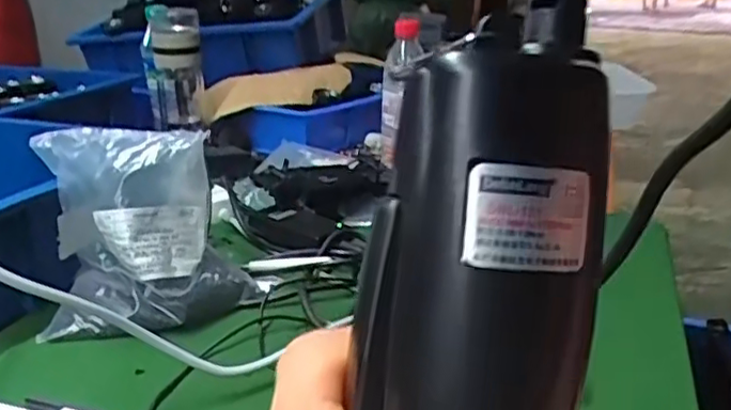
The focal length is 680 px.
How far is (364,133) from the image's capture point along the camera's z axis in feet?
3.88

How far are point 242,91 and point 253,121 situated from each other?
5.0 centimetres

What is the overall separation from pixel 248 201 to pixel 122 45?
519 mm

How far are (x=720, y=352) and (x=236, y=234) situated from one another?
2.148ft

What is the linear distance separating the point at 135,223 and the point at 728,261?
253.2 centimetres

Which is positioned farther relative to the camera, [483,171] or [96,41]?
[96,41]

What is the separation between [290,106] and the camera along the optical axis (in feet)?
3.52

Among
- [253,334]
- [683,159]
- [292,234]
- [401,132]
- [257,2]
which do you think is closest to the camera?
[401,132]

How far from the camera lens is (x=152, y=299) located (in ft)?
1.87

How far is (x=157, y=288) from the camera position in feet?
1.86

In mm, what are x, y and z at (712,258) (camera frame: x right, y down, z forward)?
(1282, 199, 2502)

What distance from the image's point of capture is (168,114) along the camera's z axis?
1.06m

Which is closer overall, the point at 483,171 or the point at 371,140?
the point at 483,171

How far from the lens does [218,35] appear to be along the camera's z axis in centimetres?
118.2

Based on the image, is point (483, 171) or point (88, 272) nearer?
point (483, 171)

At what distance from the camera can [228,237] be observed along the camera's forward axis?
2.548 ft

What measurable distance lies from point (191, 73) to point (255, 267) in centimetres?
47.5

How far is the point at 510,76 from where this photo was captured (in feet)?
0.35

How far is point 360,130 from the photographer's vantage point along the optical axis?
1168 mm

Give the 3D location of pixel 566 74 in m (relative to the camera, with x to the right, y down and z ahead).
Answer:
(0.033, -0.021, 0.110)

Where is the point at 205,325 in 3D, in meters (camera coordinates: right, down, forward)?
(-0.137, 0.103, 0.580)

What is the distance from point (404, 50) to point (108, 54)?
59.3 cm

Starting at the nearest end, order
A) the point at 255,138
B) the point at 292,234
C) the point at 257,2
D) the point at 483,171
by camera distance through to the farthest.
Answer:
the point at 483,171 < the point at 292,234 < the point at 255,138 < the point at 257,2
